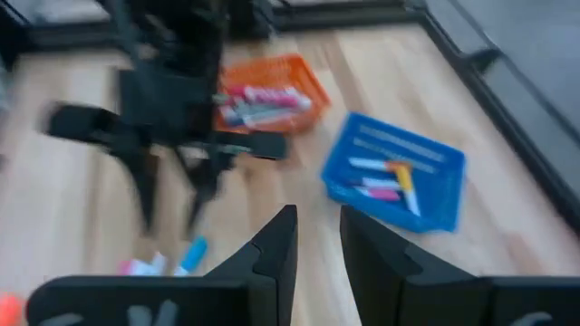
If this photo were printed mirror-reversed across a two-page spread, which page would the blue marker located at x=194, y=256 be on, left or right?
right
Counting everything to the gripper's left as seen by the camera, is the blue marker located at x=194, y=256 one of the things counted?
yes
